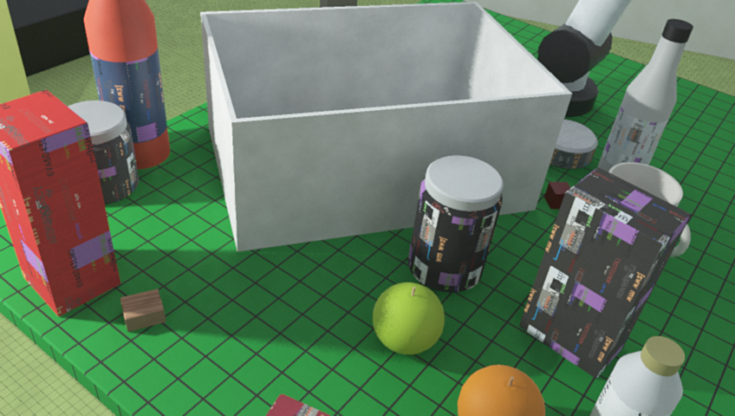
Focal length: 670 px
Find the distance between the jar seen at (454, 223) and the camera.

659 millimeters

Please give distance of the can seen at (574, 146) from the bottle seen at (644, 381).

449 millimeters

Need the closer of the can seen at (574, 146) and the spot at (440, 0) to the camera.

the can seen at (574, 146)

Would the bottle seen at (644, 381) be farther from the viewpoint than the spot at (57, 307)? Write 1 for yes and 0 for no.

0

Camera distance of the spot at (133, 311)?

643 millimeters

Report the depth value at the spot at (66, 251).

621 millimeters

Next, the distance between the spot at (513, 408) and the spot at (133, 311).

365 millimeters

